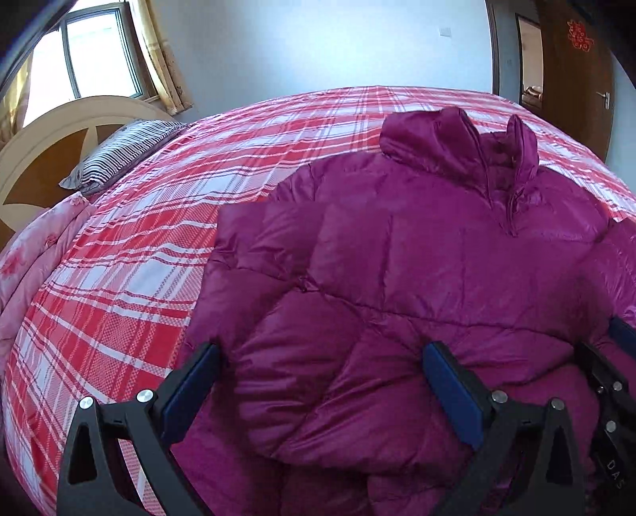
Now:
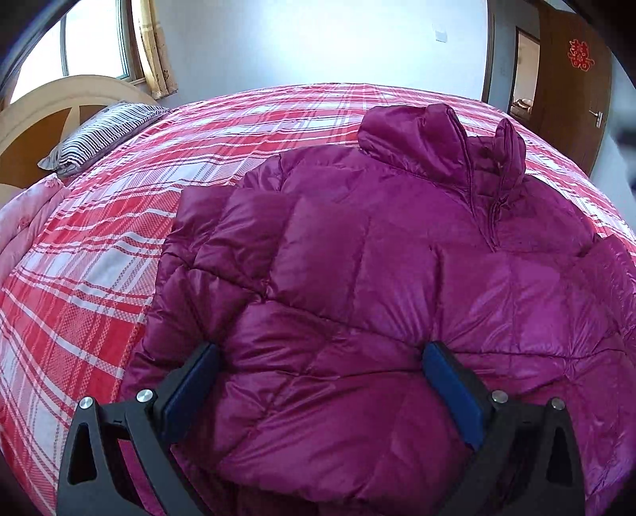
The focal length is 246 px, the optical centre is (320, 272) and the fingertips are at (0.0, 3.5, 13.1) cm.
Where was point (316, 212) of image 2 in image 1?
[347, 215]
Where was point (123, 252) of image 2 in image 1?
[162, 262]
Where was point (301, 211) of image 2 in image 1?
[332, 215]
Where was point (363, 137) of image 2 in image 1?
[385, 143]
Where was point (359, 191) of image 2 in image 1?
[387, 194]
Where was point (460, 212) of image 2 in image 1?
[479, 209]
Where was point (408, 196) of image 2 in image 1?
[431, 197]
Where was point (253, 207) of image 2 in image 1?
[289, 216]
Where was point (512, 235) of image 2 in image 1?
[529, 226]
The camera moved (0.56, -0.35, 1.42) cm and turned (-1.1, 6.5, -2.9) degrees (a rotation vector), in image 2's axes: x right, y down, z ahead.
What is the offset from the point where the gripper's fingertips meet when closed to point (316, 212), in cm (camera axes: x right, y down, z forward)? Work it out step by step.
In image 1: (347, 215)
Lens distortion: small
Corrected for the turn = (347, 215) rotated by (1.1, -6.5, 2.9) degrees = (322, 211)
Shift in x = 322 - 316 = 6 px, too small to triangulate
Depth: about 13.7 cm
Right of the camera = (x - centre x) * depth / focal length = (316 - 320) * 13.7 / 246 = -0.2 cm
Down from the camera = (y - centre y) * depth / focal length = (212 - 272) * 13.7 / 246 = -3.3 cm
Offset = (right, down, depth) - fingertips = (-0.2, -3.3, 13.7) - (0.0, 3.5, 13.1) = (-0.2, -6.8, 0.6) cm
Would closing now pinch that exact spot? no
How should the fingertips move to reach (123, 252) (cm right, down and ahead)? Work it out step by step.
In image 1: (162, 262)
Lens distortion: too large to triangulate
Depth: about 17.2 cm
Right of the camera: about -18.3 cm
Down from the camera: about -1.9 cm
Offset = (right, down, depth) - fingertips = (-18.3, -1.9, 17.2) - (0.0, 3.5, 13.1) = (-18.3, -5.4, 4.1) cm
Would closing now pinch that exact spot? no
